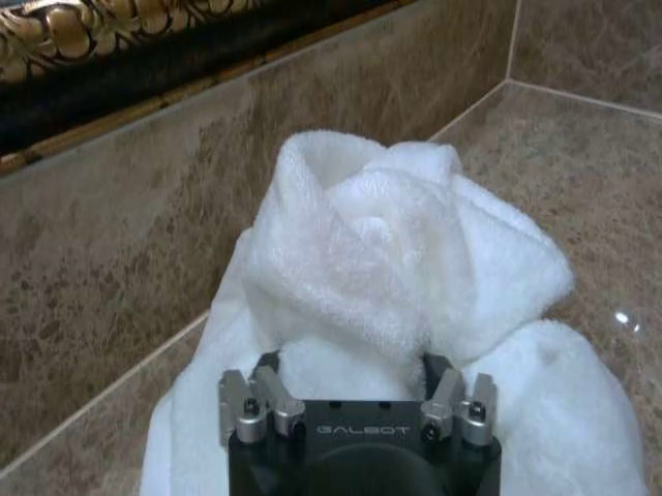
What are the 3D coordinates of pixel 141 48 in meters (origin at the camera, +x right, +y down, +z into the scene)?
(-0.113, -0.088, 0.196)

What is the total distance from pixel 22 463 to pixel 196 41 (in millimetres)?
225

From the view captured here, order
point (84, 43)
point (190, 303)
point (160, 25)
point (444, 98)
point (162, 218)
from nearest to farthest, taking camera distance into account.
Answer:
1. point (84, 43)
2. point (160, 25)
3. point (162, 218)
4. point (190, 303)
5. point (444, 98)

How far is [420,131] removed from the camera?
0.395 metres

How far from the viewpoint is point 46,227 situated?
0.192m

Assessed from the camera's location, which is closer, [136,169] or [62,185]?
[62,185]

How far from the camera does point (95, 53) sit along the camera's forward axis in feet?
0.598

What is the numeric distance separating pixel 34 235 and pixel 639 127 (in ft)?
1.761

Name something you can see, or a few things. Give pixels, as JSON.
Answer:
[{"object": "towel", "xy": [393, 257]}]

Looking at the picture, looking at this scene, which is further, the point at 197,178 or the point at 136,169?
the point at 197,178

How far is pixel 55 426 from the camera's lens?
224 millimetres

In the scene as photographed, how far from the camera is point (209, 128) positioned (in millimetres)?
239

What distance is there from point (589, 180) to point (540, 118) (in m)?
0.111

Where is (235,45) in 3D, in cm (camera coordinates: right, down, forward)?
(-7.0, -10.6, 23.5)

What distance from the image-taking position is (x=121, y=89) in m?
0.198

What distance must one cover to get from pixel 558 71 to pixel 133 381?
559 millimetres

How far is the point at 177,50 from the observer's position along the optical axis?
210mm

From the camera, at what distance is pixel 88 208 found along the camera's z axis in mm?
204
